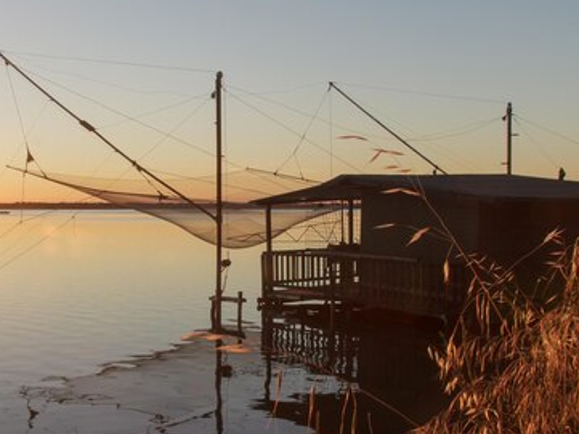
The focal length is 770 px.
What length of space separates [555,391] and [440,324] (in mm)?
19861

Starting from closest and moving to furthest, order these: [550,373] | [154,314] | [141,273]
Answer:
[550,373]
[154,314]
[141,273]

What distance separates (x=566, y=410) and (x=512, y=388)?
4.02 feet

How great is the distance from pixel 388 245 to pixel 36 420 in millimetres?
13977

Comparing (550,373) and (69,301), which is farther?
(69,301)

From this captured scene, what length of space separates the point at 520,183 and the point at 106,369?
574 inches

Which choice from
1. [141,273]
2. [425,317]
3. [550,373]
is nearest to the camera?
[550,373]

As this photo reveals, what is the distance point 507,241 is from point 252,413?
1091 centimetres

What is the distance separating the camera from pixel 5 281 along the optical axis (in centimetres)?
4333

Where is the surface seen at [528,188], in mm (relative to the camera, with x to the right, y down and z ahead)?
(7163, -860, 23925)

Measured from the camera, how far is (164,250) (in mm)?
73788

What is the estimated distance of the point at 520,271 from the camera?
22521mm

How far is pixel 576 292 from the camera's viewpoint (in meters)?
4.65

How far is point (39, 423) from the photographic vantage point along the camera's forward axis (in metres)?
13.7

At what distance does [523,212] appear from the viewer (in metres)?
22.7

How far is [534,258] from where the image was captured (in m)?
22.9

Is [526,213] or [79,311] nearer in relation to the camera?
[526,213]

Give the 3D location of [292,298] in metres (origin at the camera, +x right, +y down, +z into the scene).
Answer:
(0.10, 2.92, 27.43)

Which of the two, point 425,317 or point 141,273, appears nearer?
point 425,317

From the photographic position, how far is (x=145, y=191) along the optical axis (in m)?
26.8

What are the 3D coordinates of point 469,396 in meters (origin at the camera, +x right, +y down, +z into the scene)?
(1.07, 1.08, 4.71)

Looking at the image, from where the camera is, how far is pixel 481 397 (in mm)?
4758

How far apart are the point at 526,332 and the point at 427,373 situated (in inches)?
544
